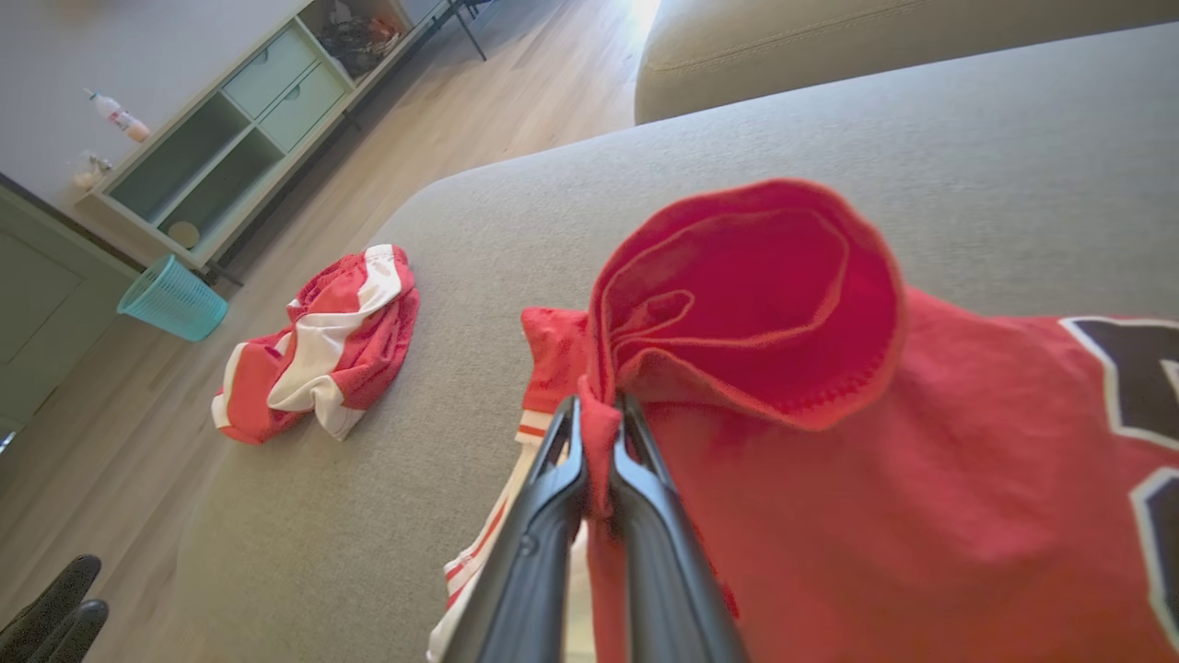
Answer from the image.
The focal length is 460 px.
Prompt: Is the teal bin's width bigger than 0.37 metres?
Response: no

